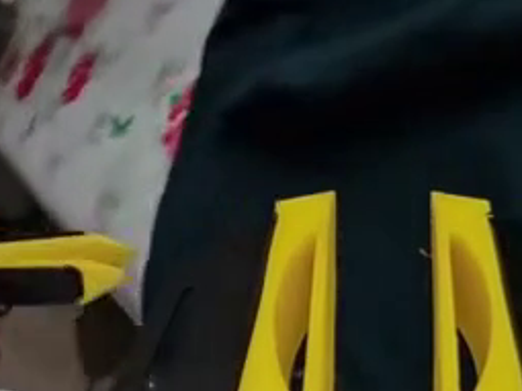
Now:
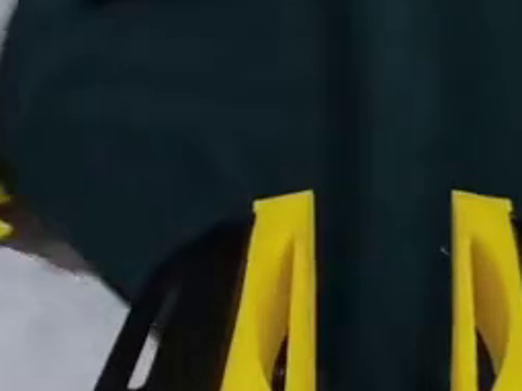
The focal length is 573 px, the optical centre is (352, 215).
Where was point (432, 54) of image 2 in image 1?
out of view
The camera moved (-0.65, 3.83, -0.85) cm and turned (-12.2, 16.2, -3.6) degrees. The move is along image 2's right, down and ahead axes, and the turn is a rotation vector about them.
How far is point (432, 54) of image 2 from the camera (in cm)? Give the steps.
Same point in image 1: out of view, so can't triangulate
Estimated depth ≈ 22.0 cm
